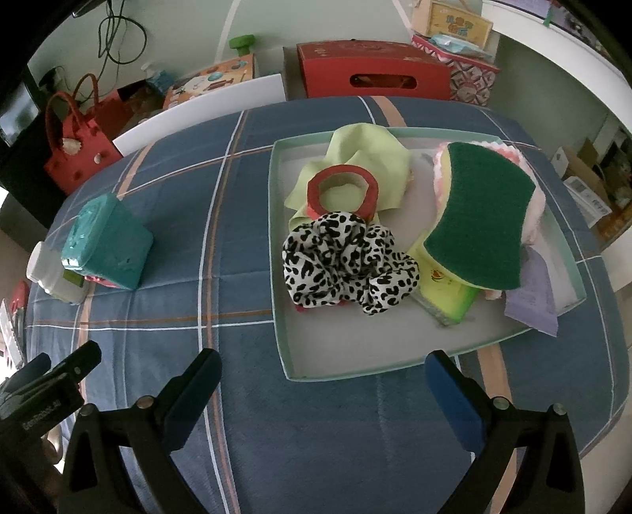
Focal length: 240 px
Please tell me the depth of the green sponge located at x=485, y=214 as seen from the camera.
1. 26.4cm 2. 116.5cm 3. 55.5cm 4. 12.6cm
4. 12.6cm
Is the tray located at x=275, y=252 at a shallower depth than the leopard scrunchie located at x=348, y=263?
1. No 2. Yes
1. No
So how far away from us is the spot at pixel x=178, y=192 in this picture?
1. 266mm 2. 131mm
1. 266mm
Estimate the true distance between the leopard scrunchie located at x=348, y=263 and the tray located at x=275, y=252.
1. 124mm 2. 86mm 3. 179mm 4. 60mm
4. 60mm
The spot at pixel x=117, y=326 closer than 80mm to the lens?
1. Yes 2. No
2. No
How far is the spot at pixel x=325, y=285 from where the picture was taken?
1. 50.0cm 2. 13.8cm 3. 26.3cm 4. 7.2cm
2. 13.8cm
